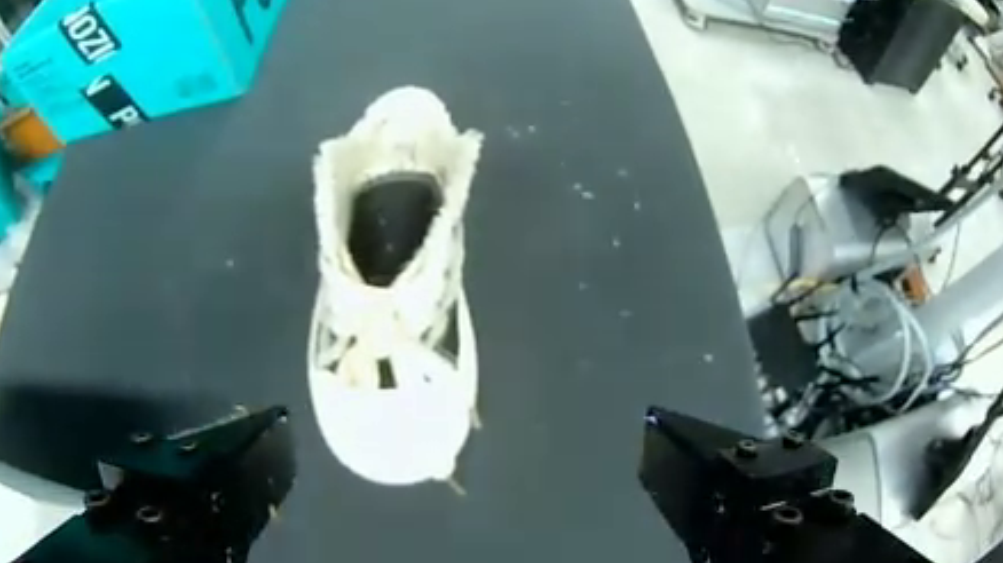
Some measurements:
Tell me the width of the shoe at (x=392, y=339) in the real world. [centimetres]
Roughly 7.2 cm.
How far is the shoebox at (x=159, y=28) located from the shoe at (x=392, y=339), in centimetres?
Roughly 36.2 cm.
Could you estimate how far the shoebox at (x=159, y=28) is from the camera, in centimetres?
Roughly 33.5 cm.
